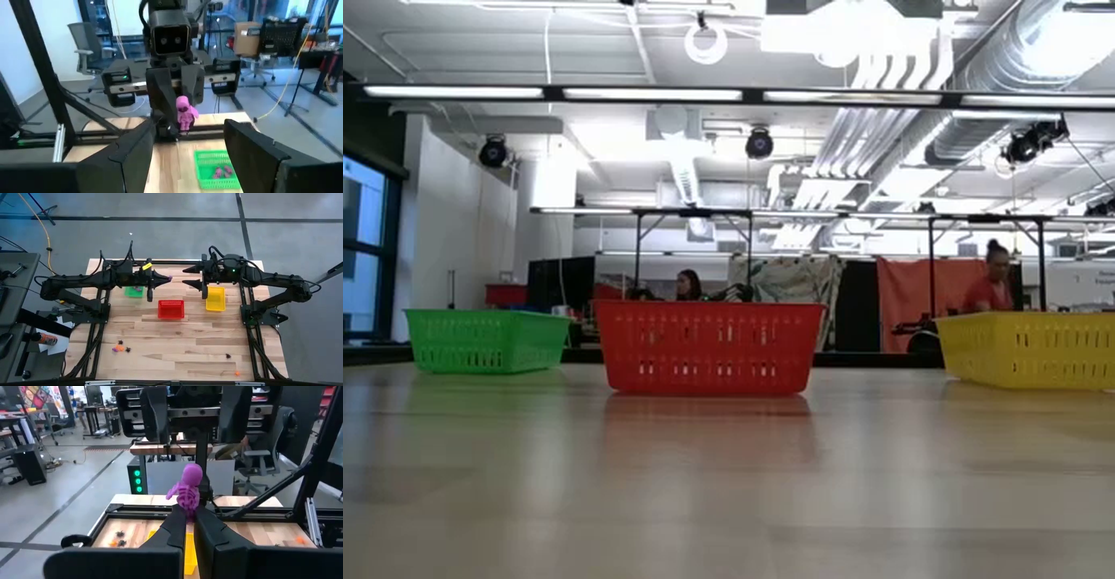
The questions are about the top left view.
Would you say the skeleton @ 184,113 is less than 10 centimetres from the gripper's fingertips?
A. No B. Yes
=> B.
